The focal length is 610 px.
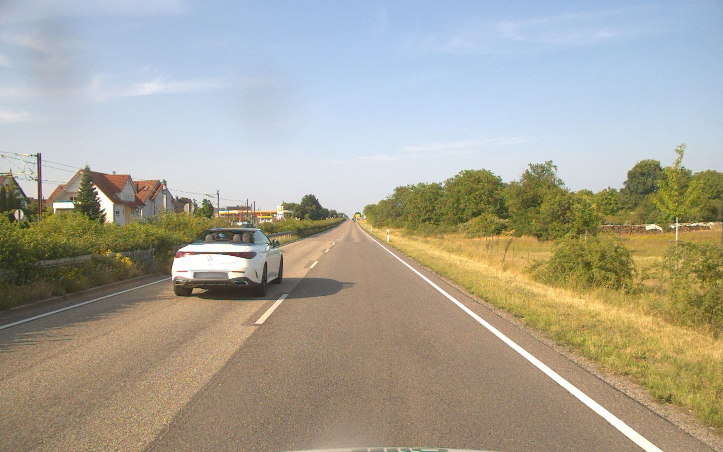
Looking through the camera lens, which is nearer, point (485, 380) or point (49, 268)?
point (485, 380)

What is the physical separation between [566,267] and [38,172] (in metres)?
39.7

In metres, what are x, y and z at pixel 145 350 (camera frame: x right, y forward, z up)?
(-2.63, 7.22, -1.46)

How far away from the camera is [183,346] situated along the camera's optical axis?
742 cm

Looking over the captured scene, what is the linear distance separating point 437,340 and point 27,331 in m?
5.65

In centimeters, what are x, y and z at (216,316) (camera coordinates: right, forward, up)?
(-245, 988, -147)

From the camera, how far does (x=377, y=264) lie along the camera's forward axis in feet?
75.3

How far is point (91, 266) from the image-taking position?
1319cm

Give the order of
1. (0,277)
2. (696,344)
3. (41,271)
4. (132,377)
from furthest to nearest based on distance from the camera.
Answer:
(41,271) → (0,277) → (696,344) → (132,377)

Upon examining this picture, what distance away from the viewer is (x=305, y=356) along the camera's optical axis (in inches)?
274

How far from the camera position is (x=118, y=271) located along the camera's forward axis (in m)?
14.4

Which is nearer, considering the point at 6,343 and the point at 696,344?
the point at 6,343

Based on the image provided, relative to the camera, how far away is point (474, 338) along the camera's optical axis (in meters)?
8.16

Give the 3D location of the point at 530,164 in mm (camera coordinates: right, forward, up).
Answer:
(15191, 56834, 5130)

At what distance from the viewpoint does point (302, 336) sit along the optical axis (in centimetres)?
825

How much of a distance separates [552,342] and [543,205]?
42.7 metres

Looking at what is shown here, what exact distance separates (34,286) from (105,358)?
16.3 feet

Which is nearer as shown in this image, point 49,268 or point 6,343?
point 6,343

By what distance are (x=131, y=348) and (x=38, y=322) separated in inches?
109

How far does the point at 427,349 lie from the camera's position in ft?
24.5

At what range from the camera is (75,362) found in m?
6.62

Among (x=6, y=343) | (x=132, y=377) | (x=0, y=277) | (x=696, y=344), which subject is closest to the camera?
(x=132, y=377)

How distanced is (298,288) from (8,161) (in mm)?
39479
